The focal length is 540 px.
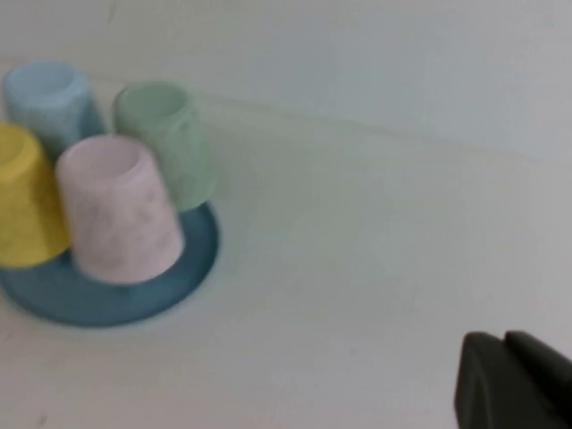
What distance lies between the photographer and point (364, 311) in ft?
1.470

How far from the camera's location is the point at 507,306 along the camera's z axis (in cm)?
46.4

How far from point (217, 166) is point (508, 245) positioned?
0.957ft

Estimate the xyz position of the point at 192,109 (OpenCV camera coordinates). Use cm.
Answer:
(-6.9, -8.7, 40.6)

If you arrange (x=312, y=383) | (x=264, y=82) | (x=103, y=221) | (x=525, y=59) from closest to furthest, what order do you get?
(x=103, y=221) → (x=312, y=383) → (x=525, y=59) → (x=264, y=82)

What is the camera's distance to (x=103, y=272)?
14.53 inches

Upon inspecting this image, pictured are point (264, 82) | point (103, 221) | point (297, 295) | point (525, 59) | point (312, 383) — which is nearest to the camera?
point (103, 221)

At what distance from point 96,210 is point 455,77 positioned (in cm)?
39.4

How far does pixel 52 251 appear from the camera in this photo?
386mm

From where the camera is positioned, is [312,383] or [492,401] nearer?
[492,401]

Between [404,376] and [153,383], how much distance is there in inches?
7.32

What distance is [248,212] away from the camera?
512mm

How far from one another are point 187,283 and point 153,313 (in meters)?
0.037

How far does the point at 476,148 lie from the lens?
1.992 ft

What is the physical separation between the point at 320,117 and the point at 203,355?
1.061 feet

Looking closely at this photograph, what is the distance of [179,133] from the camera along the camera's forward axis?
402 millimetres

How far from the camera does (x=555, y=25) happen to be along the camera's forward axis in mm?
497

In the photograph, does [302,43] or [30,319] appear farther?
[302,43]

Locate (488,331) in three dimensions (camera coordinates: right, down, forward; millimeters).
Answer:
(166, 86, 446)

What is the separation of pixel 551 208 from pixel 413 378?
258 mm

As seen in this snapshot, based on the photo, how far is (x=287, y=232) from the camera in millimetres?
499

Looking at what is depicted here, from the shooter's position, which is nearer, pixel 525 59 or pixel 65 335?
pixel 65 335

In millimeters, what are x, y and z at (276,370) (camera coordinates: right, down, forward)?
(-6, 108, 406)
